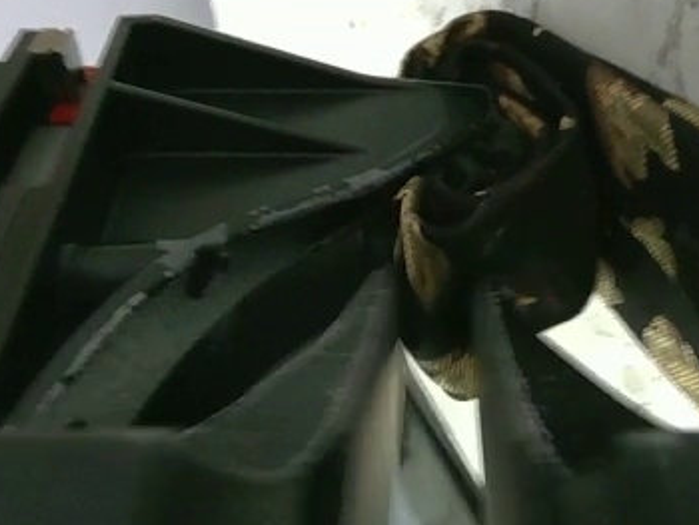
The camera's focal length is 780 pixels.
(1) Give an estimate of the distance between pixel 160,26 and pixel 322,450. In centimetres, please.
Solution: 12 centimetres
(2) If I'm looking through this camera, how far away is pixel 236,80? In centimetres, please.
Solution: 17 centimetres
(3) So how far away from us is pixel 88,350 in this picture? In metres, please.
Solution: 0.11 metres
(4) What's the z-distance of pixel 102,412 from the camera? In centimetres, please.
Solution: 11 centimetres
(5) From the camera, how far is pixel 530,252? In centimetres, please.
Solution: 14 centimetres
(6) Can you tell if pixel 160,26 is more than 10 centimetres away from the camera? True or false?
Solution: true
